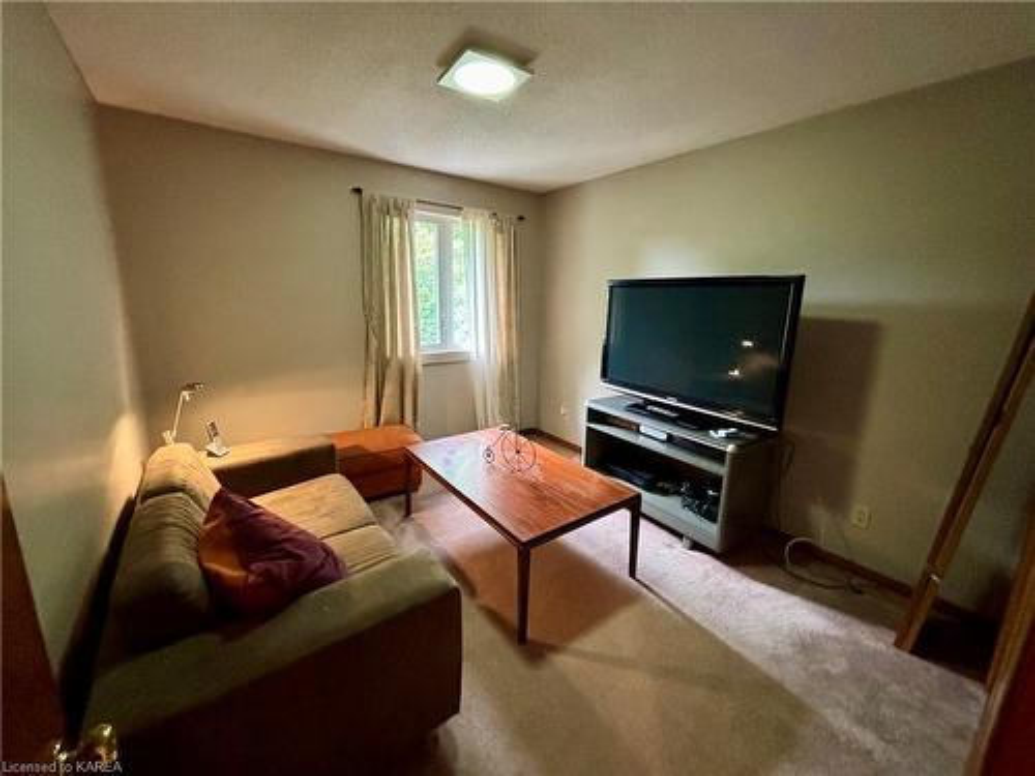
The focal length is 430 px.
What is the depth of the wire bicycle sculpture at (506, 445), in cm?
252.9
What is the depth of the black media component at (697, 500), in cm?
243.8
